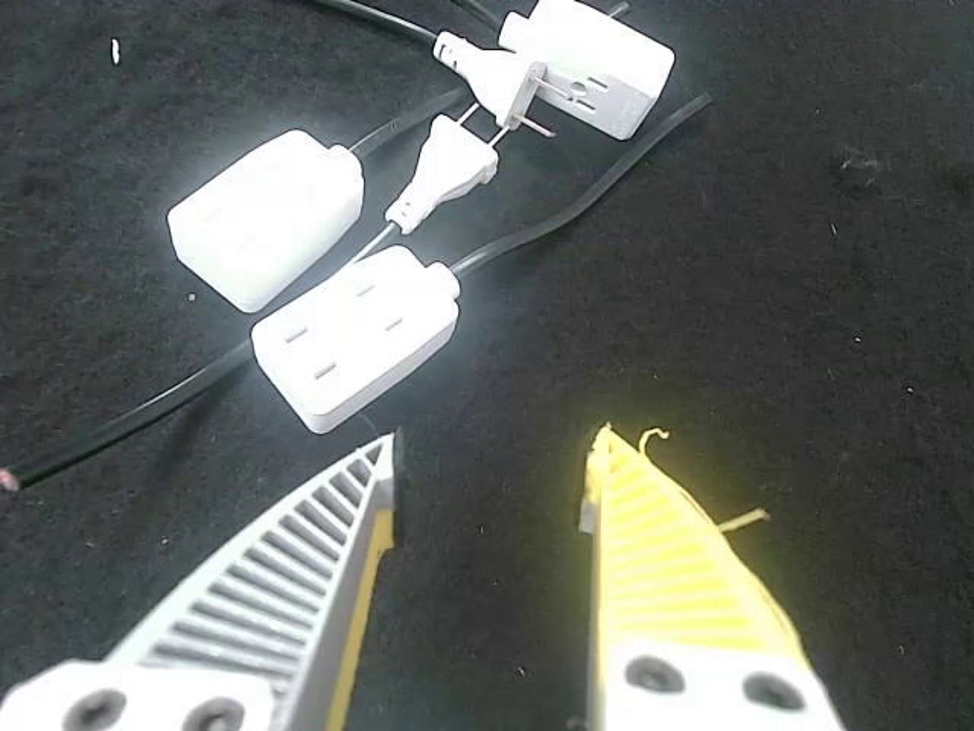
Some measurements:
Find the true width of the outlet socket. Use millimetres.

32

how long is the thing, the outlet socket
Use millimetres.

57

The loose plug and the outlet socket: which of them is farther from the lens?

loose plug

